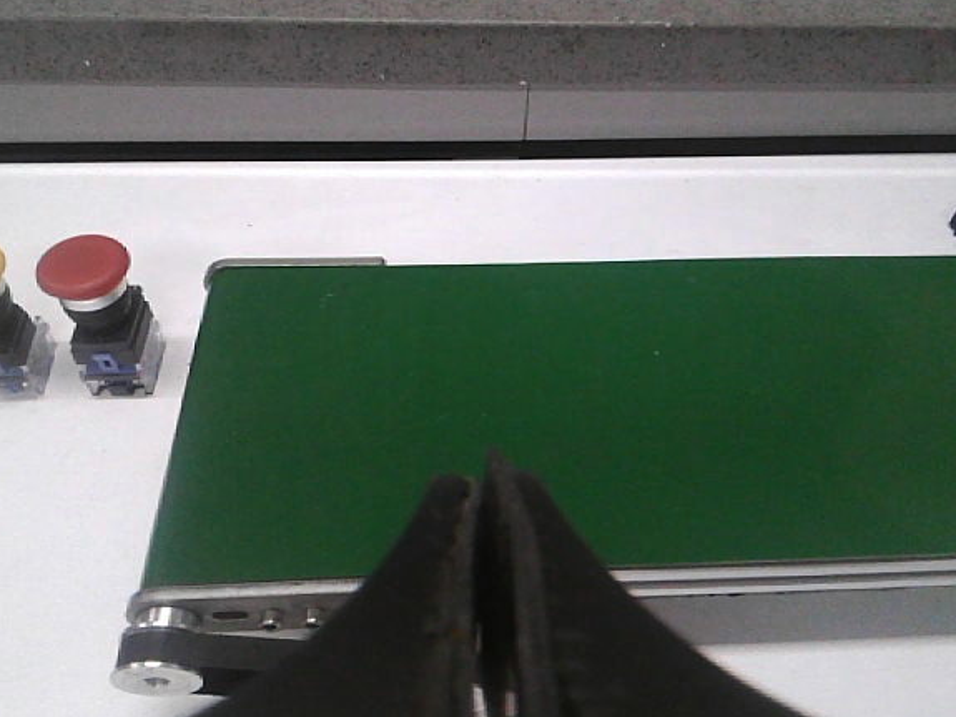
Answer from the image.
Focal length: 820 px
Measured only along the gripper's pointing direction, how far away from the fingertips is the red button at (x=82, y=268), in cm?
About 24.6 cm.

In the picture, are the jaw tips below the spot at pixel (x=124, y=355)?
Yes.

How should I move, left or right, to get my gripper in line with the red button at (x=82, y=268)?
Going by the photo, left.

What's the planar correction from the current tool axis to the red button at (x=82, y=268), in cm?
Go 16.6 cm to the left and 2.2 cm down.

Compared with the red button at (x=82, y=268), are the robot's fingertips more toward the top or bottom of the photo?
The robot's fingertips are nearer the bottom of the photo than the red button at (x=82, y=268).

